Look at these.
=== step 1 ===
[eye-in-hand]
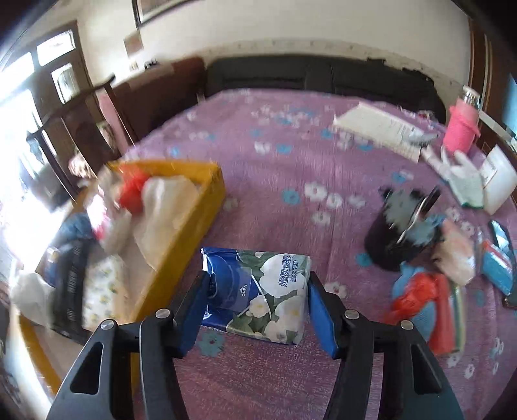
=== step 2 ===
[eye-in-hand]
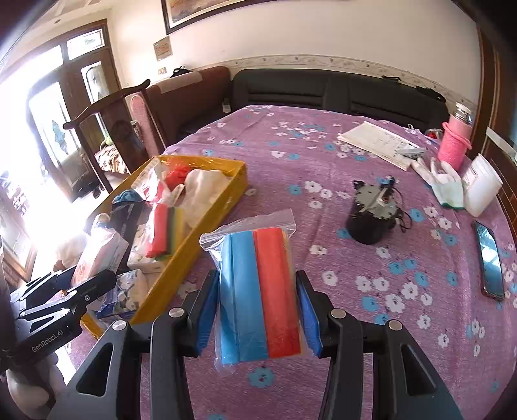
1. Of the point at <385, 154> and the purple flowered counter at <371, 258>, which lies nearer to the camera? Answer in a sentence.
That's the purple flowered counter at <371, 258>.
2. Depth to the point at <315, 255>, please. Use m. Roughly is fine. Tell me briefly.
Maybe 0.23 m.
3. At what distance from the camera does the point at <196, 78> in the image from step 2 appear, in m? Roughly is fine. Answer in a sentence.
It's roughly 1.25 m from the lens.
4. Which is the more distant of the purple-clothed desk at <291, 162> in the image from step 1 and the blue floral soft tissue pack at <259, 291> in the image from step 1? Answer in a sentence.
The purple-clothed desk is farther.
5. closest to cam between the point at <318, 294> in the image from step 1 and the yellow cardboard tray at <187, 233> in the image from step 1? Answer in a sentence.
It's the point at <318, 294> in the image from step 1.
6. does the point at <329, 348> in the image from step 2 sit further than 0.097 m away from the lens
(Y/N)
N
